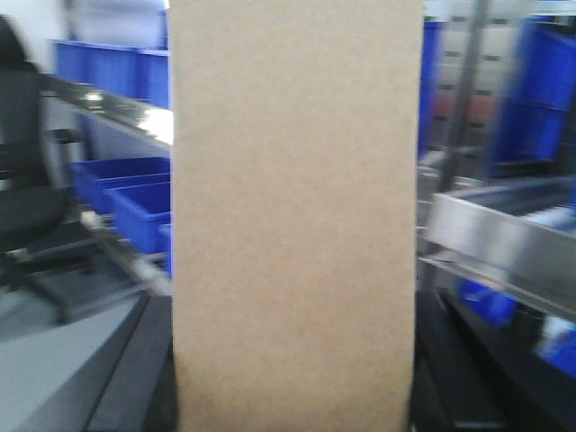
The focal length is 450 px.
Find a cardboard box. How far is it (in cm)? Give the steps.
Location: (298, 206)
Opposite edges: (173, 216), (414, 216)
Span in pixels = 414 - 173 = 241 px
Actual span ≈ 4.8 cm
Depth = focal length · actual span / span in pixels = 450 · 4.8 / 241 = 9.0 cm
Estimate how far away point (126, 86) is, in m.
1.28
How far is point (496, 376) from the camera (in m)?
0.07
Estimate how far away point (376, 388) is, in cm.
8.9
